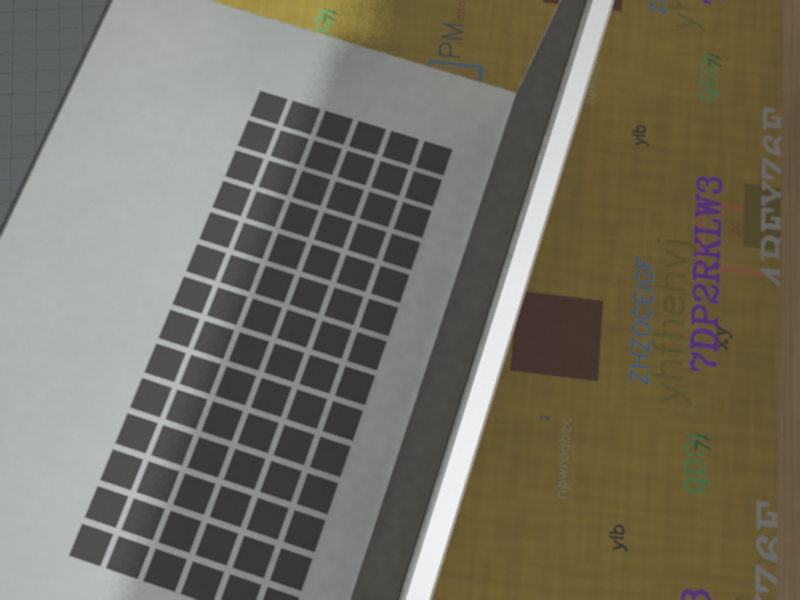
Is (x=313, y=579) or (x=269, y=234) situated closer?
(x=313, y=579)

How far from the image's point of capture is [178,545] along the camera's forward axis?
0.513 m

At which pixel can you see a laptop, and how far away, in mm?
[265, 306], 551 mm

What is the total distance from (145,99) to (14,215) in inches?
3.71

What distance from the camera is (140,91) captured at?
0.587 m

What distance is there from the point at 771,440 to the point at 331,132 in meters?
0.283

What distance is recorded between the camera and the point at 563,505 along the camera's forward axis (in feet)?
1.761

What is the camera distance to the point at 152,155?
1.890 ft

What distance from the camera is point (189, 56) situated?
595mm

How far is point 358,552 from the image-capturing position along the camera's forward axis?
1.691ft

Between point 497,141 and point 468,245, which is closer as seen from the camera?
point 468,245

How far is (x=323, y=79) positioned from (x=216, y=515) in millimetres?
243

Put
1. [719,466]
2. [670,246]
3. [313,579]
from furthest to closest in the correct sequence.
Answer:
1. [670,246]
2. [719,466]
3. [313,579]

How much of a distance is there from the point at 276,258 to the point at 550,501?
0.617 feet

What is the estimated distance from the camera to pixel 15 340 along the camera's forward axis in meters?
0.543

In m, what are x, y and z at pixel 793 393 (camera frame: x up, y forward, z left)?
(-0.047, 0.536, -0.198)

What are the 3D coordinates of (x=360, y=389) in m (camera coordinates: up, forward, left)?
(-0.045, 0.539, 0.020)

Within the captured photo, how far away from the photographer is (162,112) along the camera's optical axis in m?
0.584
